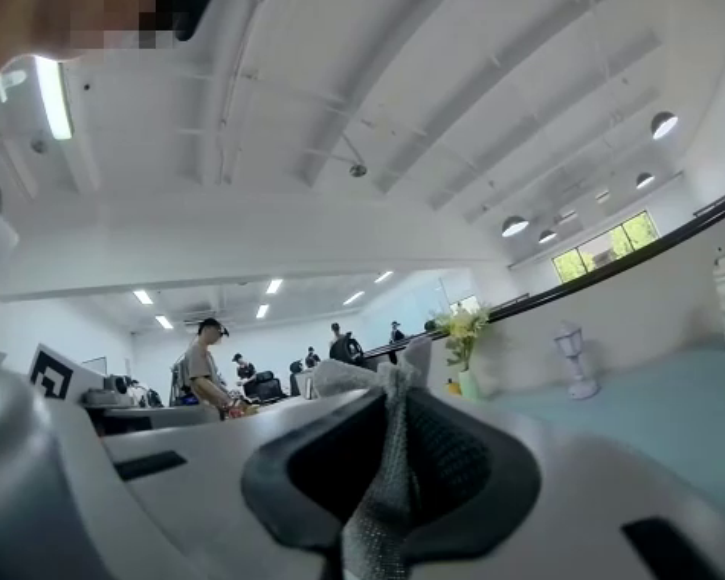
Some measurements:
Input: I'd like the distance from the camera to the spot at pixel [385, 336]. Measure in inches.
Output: It's roughly 201.4 in from the lens.
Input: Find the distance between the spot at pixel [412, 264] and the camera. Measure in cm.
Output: 388.7 cm.
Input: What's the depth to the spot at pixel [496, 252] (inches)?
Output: Somewhere near 212.7 in.
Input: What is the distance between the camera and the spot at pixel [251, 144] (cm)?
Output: Maybe 230.0 cm.
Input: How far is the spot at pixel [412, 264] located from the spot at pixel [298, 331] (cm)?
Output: About 340.0 cm.
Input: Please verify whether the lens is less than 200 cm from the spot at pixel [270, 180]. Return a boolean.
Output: false
